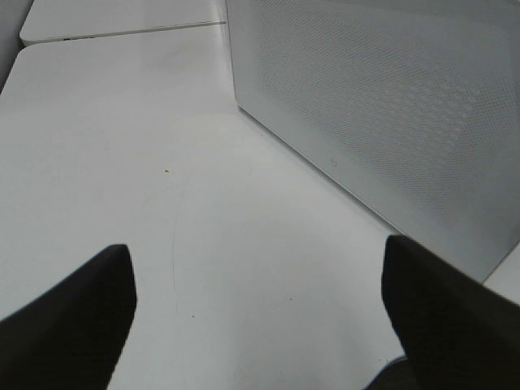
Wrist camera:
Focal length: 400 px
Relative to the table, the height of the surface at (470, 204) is 10.3 cm.
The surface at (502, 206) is 12.2 cm above the table.
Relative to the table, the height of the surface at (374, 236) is 0.0 cm.
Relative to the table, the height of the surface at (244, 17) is 15.3 cm.
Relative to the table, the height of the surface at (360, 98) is 13.8 cm.
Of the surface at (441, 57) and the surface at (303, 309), the surface at (441, 57) is higher.
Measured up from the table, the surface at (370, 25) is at 20.4 cm.
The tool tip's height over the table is 24.9 cm.
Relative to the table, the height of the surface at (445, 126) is 15.7 cm.
